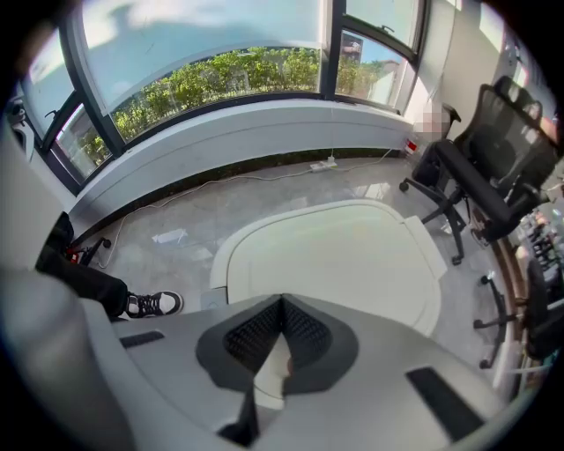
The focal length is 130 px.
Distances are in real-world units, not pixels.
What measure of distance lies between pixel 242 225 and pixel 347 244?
0.55 meters

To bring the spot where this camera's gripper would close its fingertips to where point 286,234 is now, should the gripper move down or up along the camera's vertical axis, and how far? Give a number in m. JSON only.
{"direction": "up", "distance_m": 0.045}

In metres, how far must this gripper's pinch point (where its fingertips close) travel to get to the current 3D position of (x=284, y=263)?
0.04

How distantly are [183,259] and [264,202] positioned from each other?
19.65 inches

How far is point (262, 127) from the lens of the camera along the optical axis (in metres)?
0.62

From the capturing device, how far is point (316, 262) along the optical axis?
13.7 centimetres

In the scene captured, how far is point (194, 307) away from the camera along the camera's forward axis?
431 millimetres

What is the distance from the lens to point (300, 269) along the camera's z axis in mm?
135

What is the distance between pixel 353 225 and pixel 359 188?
29.27 inches

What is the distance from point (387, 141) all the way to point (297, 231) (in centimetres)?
130.2

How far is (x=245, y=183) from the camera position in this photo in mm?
783

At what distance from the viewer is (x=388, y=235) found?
14.2 cm

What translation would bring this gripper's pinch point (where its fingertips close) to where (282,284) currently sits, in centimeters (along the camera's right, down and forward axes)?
(0.6, 0.5, 2.4)

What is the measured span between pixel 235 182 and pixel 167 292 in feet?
2.28

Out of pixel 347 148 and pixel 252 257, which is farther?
pixel 347 148

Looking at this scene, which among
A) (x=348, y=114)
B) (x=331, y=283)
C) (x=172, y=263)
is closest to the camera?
(x=331, y=283)

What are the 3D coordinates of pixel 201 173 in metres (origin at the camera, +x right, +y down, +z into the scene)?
(-0.524, -0.347, 0.740)

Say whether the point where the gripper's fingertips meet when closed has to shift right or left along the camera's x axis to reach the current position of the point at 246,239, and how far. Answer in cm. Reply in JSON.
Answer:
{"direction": "left", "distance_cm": 3.4}

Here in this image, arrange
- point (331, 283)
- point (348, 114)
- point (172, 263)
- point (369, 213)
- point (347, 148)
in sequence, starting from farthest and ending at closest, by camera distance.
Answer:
point (347, 148) → point (348, 114) → point (172, 263) → point (369, 213) → point (331, 283)

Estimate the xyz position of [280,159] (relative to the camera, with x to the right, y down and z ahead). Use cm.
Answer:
(-1.6, -45.3, 82.3)

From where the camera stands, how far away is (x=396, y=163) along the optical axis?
3.022 feet

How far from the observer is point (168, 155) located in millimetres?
563

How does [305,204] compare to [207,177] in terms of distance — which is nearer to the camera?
[305,204]

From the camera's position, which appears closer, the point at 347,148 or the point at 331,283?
the point at 331,283

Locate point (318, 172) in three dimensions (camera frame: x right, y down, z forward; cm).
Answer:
(23.4, -36.7, 82.0)

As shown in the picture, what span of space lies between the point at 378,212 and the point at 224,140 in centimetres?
79.5

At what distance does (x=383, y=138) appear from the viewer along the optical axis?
794 millimetres
